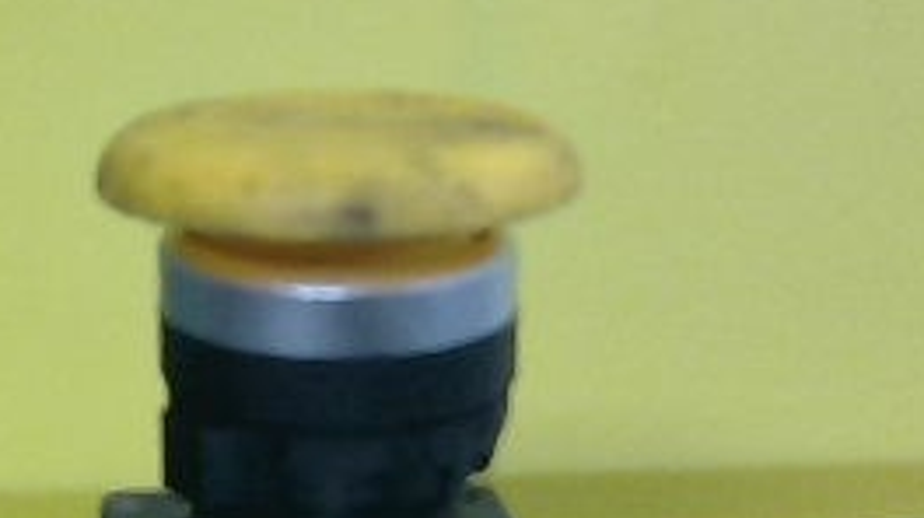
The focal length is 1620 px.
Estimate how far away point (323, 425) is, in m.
0.131
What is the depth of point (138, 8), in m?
0.274
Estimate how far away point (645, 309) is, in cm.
29.7
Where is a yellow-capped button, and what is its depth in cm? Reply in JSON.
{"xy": [348, 166], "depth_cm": 13.0}
